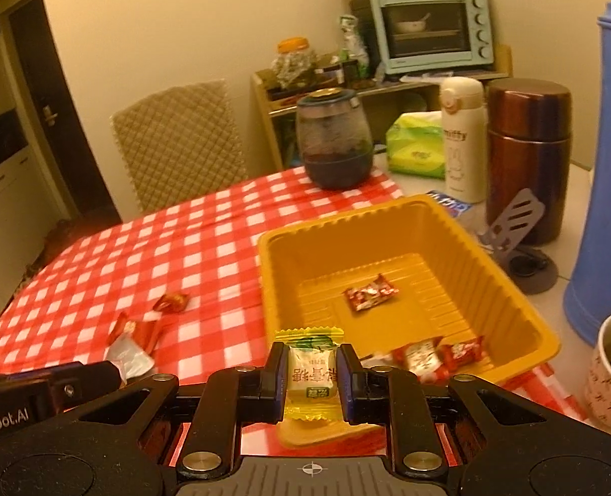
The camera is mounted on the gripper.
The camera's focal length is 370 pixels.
In terms of depth, which comes first from the camera: the spot at pixel <398, 403> or the orange tray at <418, 217>?
The spot at pixel <398, 403> is closer to the camera.
In terms of depth, which comes first from the camera: the spot at pixel <488, 183> or the spot at pixel <237, 475>?
The spot at pixel <237, 475> is closer to the camera.
In terms of depth, which comes first from the camera: the spot at pixel <297, 443> or the spot at pixel <85, 155>?
The spot at pixel <297, 443> is closer to the camera.
In terms of depth, which comes first from the camera: the spot at pixel <470, 129> or the spot at pixel <522, 315>?
The spot at pixel <522, 315> is closer to the camera.
Please determine how far apart the orange tray at <418, 217> and the spot at pixel <522, 315> are.
They're about 20.3 centimetres apart.
Distance from the spot at pixel <470, 129> to the spot at pixel <488, 183>?
Straight line: 8.0 centimetres.
